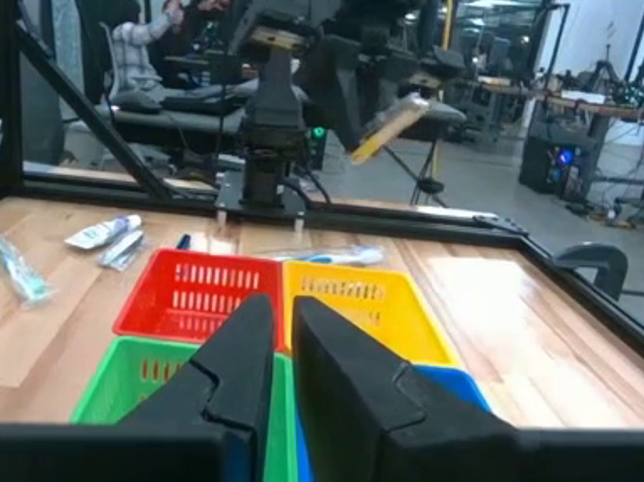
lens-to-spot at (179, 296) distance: 47.9 cm.
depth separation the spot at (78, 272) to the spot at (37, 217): 12.4 cm.
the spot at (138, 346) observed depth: 33.3 cm.
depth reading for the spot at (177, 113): 116.9 cm.
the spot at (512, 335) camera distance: 56.0 cm.
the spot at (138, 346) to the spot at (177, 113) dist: 92.9 cm.
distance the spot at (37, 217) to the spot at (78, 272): 18.0 cm.
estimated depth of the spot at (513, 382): 47.8 cm.
